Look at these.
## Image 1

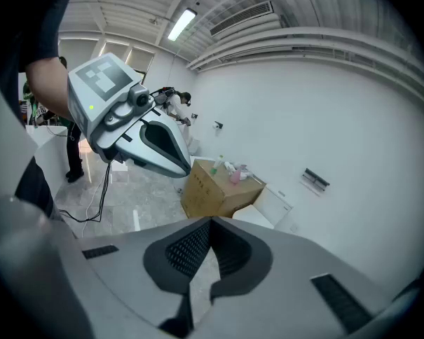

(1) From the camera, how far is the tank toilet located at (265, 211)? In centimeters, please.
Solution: 107.2 centimeters
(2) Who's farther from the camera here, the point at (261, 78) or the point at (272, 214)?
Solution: the point at (261, 78)
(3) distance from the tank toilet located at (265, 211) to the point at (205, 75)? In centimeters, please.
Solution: 374.8 centimeters
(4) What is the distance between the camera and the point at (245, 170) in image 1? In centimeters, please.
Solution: 140.3 centimeters
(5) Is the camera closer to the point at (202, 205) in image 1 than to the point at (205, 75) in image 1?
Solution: yes
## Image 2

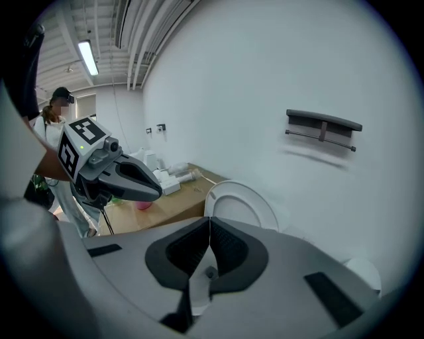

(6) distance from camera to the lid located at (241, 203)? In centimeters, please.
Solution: 35.5 centimeters
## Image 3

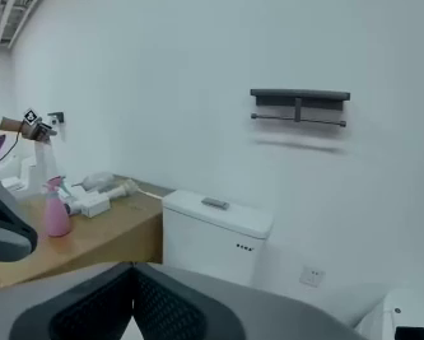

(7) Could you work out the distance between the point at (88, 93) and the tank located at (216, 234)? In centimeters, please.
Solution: 124.2 centimeters
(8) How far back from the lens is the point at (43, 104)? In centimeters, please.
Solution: 145.8 centimeters
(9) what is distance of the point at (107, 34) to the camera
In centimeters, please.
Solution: 91.2 centimeters
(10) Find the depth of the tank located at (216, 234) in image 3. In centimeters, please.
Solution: 58.8 centimeters
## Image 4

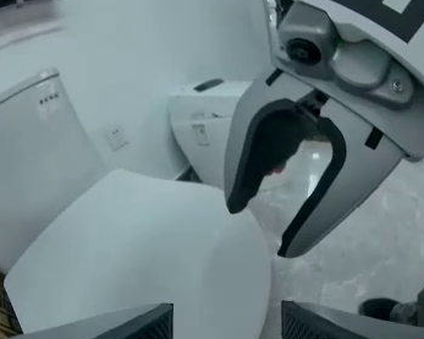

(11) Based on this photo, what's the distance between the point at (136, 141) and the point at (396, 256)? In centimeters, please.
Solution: 118.3 centimeters
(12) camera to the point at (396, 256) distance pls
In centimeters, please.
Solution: 43.2 centimeters
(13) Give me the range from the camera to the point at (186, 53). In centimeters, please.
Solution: 105.5 centimeters
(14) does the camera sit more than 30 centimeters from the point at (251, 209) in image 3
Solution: yes
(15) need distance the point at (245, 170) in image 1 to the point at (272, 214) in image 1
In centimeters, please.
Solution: 64.4 centimeters
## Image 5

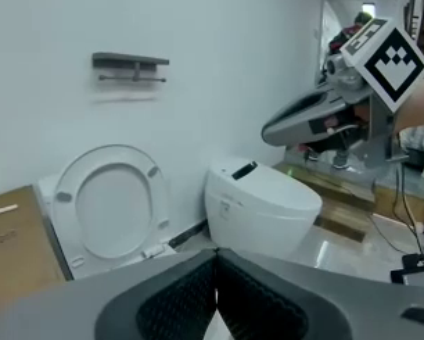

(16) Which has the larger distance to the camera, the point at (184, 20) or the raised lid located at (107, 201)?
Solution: the point at (184, 20)
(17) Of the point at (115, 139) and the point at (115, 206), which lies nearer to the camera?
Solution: the point at (115, 206)
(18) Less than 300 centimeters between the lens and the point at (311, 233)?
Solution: yes
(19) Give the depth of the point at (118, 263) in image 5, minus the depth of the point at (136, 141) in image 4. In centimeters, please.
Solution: -17.9 centimeters
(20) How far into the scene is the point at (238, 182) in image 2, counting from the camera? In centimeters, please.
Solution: 35.0 centimeters
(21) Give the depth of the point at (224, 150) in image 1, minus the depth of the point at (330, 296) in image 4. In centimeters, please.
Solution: 153.0 centimeters
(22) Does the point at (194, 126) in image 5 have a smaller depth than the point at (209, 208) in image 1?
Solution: no
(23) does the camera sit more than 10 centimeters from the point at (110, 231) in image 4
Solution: yes
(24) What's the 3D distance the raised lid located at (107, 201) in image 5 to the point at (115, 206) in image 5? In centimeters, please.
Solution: 3.5 centimeters
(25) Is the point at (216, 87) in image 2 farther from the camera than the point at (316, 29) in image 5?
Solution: no
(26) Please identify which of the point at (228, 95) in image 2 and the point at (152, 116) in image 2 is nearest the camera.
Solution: the point at (228, 95) in image 2
